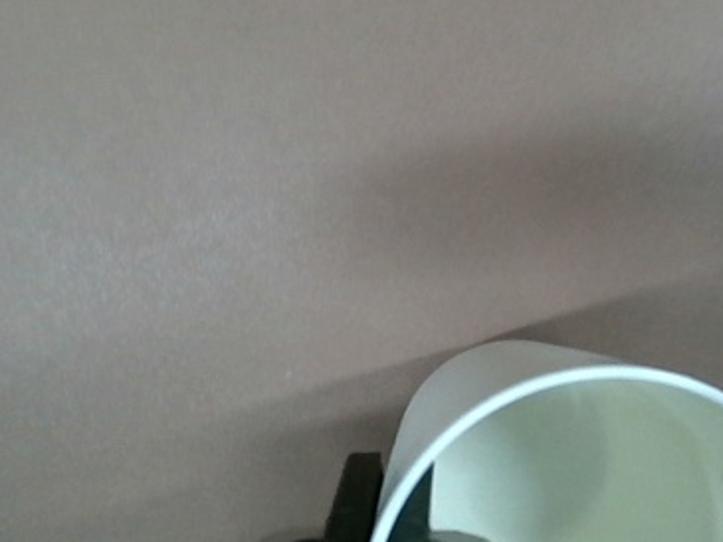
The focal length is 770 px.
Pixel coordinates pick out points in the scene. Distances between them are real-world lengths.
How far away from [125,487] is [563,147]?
146mm

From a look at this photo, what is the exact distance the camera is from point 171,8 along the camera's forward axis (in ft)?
0.66

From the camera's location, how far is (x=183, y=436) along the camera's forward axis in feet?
0.69

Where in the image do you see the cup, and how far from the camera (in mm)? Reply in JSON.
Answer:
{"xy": [626, 527], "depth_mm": 188}

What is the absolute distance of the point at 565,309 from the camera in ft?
0.65

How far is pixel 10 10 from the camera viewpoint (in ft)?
0.68

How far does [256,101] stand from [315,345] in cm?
6.5

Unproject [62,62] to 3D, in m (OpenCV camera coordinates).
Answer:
(-0.078, -0.055, 0.205)

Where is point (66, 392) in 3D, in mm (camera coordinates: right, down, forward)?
(-77, 32, 211)

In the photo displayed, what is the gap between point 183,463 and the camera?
0.21 meters

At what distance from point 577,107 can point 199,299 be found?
11.1cm

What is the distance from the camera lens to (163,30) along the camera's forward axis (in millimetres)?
202

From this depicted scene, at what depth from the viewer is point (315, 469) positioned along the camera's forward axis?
207 millimetres

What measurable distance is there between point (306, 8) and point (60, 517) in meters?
0.15

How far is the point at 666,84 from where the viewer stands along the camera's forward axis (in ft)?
0.63
